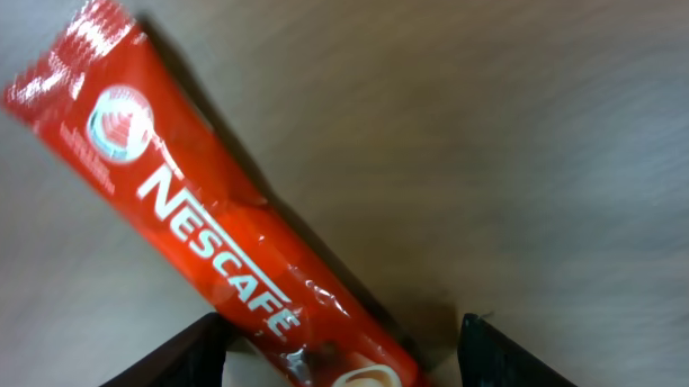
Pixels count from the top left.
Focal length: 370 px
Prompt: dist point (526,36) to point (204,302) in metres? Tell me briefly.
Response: About 0.102 metres.

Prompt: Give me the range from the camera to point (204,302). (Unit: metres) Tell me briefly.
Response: Around 0.095 metres.

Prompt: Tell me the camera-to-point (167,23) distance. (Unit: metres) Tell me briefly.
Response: Maybe 0.082 metres.

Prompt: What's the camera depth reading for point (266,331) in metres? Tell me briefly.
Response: I'd say 0.088 metres.

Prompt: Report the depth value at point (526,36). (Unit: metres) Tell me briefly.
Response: 0.084 metres, roughly.

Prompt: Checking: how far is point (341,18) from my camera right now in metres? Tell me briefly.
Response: Estimated at 0.082 metres.

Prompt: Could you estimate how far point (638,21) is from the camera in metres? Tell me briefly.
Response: Approximately 0.083 metres.

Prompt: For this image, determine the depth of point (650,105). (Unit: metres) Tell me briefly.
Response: Depth: 0.087 metres.

